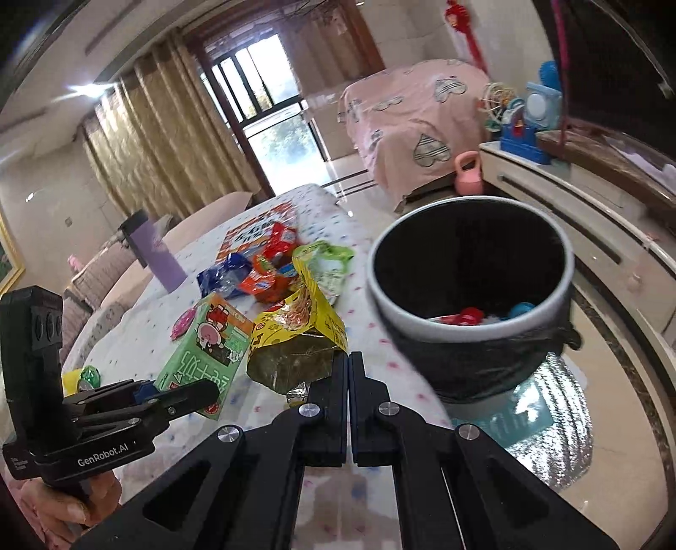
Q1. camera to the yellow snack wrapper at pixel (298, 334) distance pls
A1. 11.5 centimetres.

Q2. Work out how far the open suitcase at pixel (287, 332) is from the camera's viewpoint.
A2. I don't see the open suitcase anywhere in the frame.

